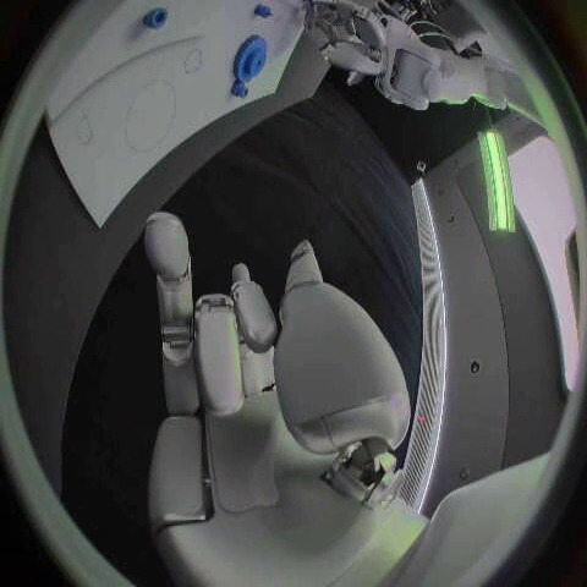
Query: Depth of point column 212, row 132 from the viewer?
Result: Approx. 8.2 inches.
Query: Let me check the distance from point column 155, row 199 to point column 354, row 246.
Result: Approx. 38.7 inches.
Query: what is distance of point column 354, row 246 to the camera
Result: Approx. 37.5 inches.
Query: Along the optical axis, what's the offset from point column 229, row 138 to point column 390, row 292?
Result: Approx. 29.7 inches.
Query: Of point column 155, row 199 and point column 352, row 144, which lies nearer to the camera?
Result: Point column 155, row 199.
